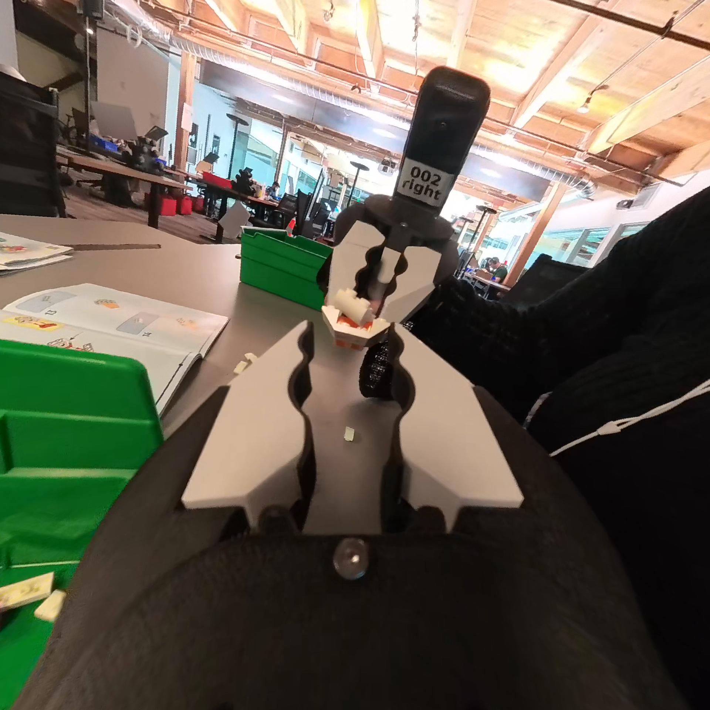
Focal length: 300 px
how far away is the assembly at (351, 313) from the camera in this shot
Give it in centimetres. It's roughly 13.2 centimetres from the lens.
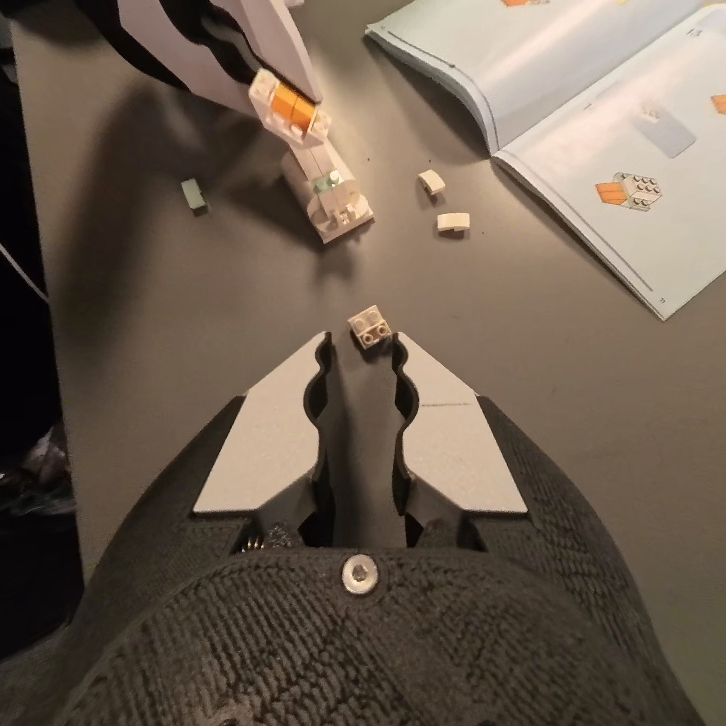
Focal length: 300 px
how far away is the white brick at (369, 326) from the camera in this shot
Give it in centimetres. It's roughly 15.5 centimetres from the lens.
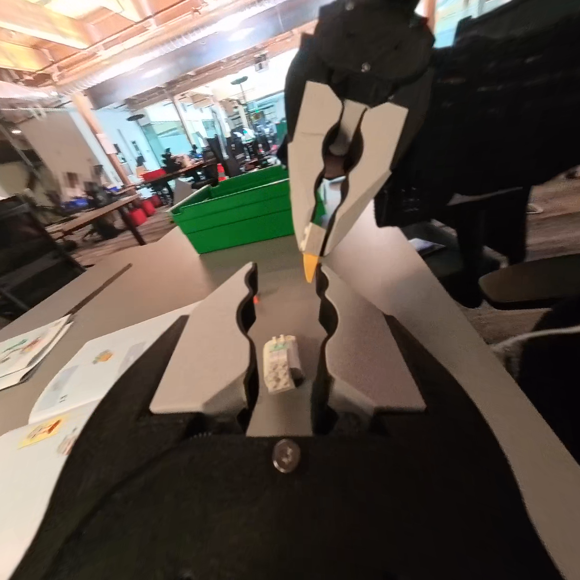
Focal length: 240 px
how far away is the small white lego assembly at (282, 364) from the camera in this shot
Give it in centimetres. It's roughly 19.3 centimetres from the lens.
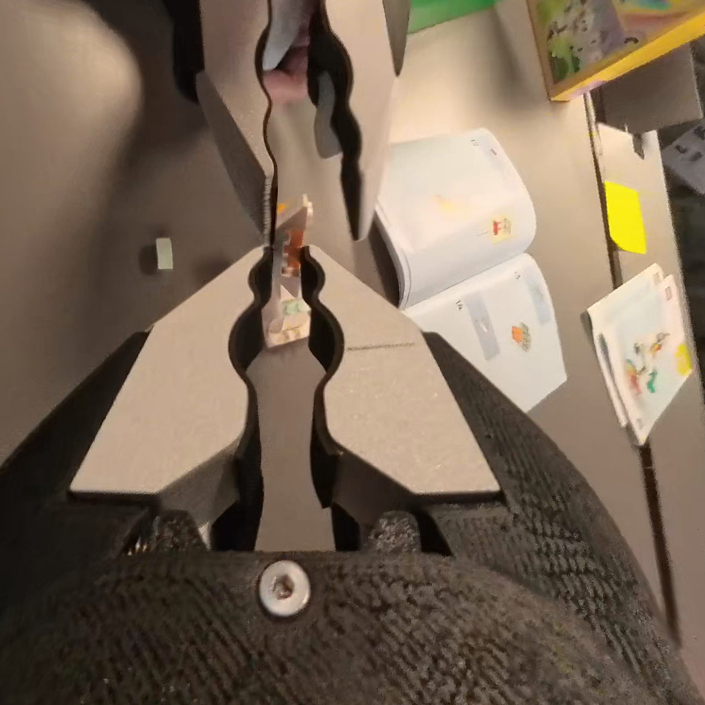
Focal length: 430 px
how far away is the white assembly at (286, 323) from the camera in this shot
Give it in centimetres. It's roughly 25.6 centimetres from the lens.
